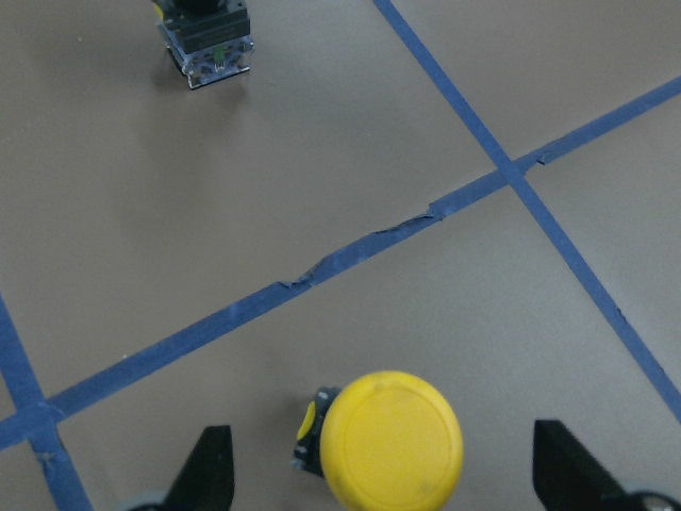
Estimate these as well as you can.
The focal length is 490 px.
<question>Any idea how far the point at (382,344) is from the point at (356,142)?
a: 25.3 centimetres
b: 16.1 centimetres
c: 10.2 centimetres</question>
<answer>c</answer>
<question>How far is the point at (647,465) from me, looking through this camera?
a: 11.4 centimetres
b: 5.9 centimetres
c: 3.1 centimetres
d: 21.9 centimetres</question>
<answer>d</answer>
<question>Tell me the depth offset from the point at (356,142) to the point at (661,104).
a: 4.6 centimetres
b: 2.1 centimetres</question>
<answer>a</answer>
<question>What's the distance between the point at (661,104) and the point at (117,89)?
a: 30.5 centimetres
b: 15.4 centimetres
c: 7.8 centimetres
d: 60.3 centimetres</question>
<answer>a</answer>
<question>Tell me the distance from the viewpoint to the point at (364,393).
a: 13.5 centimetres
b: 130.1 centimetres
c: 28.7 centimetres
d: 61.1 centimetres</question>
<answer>a</answer>
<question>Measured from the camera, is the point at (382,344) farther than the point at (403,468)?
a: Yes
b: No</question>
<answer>a</answer>
